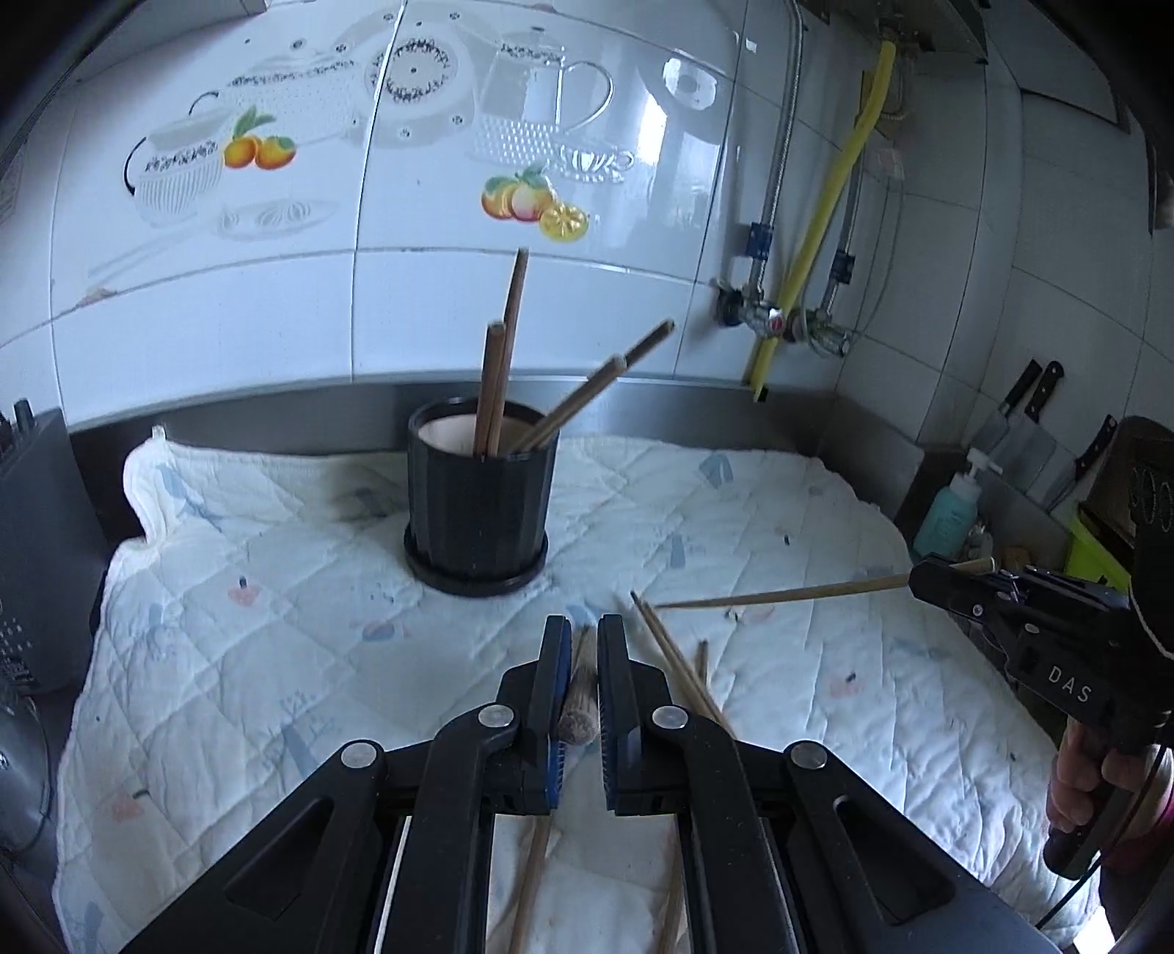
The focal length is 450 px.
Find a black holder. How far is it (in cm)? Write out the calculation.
Location: (475, 538)
Edges: (409, 495), (548, 500)
Size in pixels = √((548 − 409)² + (500 − 495)²) = 139 px
True size ≈ 9.7 cm
Distance from the camera = focal length × true size / size in pixels = 450 × 9.7 / 139 = 31.4 cm
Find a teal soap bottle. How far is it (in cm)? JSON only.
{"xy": [952, 514], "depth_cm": 44.3}
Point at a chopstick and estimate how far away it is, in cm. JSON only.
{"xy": [968, 568], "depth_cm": 15.0}
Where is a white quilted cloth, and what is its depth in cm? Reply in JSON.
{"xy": [266, 630], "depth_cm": 24.0}
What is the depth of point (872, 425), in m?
0.559
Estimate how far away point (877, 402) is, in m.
0.559
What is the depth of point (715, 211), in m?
0.385
